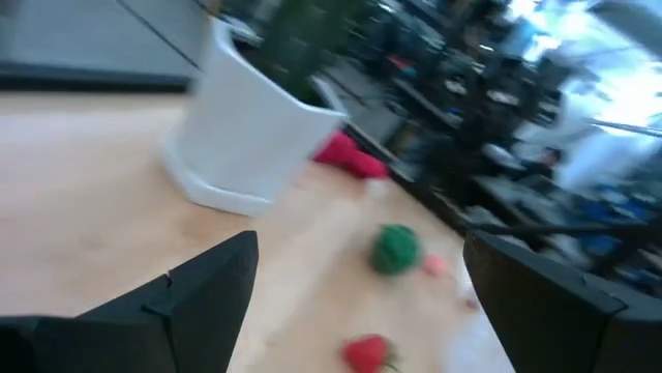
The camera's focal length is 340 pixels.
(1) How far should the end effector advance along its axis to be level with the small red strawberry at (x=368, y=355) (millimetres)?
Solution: 112 mm along the approach axis.
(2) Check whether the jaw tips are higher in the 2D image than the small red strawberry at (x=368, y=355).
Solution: Yes.
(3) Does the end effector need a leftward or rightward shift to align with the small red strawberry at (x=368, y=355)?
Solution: Looks like right.
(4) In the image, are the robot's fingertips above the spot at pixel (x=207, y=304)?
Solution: Yes.
